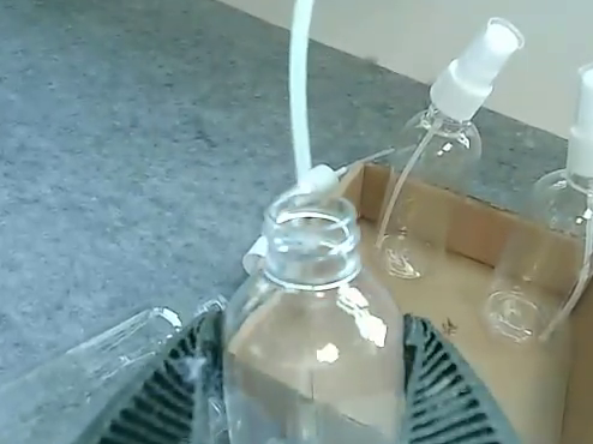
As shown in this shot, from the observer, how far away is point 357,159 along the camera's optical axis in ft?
1.271

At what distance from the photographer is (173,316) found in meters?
0.276

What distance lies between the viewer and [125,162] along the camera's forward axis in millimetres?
363

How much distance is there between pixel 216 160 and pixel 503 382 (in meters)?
0.227

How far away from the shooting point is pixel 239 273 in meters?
0.300

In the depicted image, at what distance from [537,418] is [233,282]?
165 mm

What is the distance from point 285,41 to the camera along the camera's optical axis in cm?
51.3

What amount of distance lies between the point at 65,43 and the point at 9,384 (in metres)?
0.325

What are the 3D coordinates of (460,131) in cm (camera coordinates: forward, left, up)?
(24.3, -7.5, 4.1)

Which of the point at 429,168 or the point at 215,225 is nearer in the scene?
the point at 429,168

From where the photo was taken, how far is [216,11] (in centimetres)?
54.7

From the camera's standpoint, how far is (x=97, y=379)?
0.248 metres

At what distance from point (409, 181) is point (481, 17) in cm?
22.6

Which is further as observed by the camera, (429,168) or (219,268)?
(219,268)

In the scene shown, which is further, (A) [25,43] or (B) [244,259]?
(A) [25,43]

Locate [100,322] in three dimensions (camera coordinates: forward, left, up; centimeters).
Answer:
(27.1, 9.5, -4.9)

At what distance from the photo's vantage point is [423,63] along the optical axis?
1.541 feet
